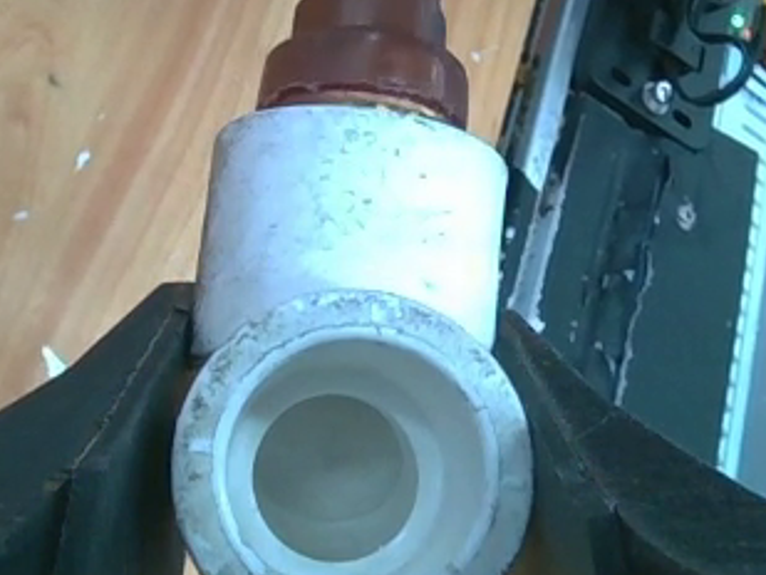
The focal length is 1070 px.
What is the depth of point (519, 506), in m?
0.10
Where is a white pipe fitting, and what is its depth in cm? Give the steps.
Position in the image: (353, 442)
Edges: (197, 382), (509, 382)
Apparent span = 509 - 197 = 312 px
True span ≈ 2.9 cm
Depth = focal length × true span / apparent span = 1070 × 2.9 / 312 = 9.9 cm
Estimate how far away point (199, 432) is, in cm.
9.6
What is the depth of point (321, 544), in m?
0.10
